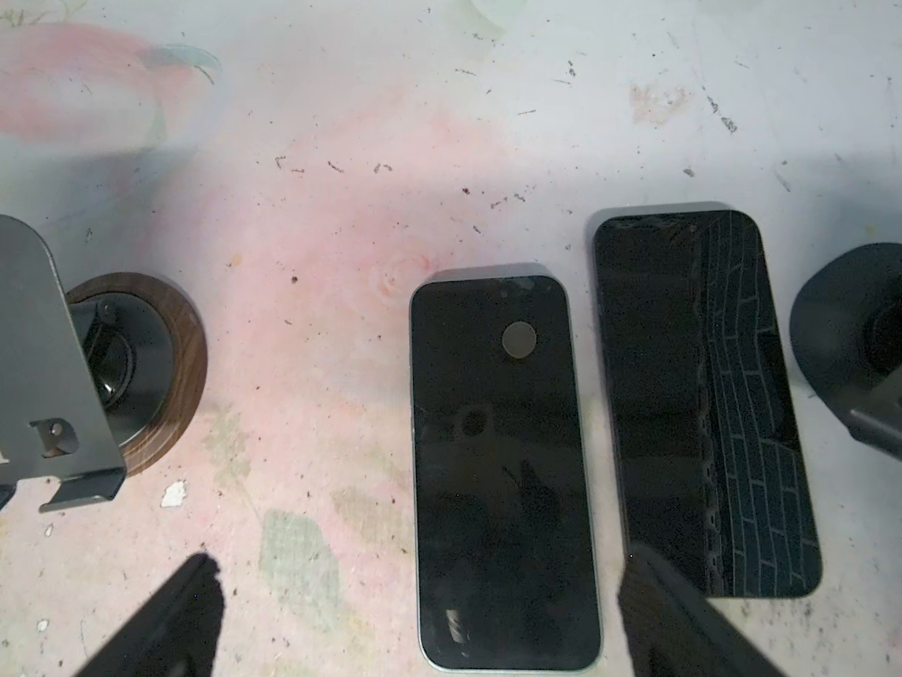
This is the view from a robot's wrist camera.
From which side should air be blown at the wooden coaster near (166, 427) to move it toward the photo's middle, left or right? Answer in JSON. -> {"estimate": "left"}
If an object at the centre and the wooden coaster near (166, 427) were listed from left to right, would the wooden coaster near (166, 427) be listed after or before the centre object? Answer in JSON. -> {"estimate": "before"}
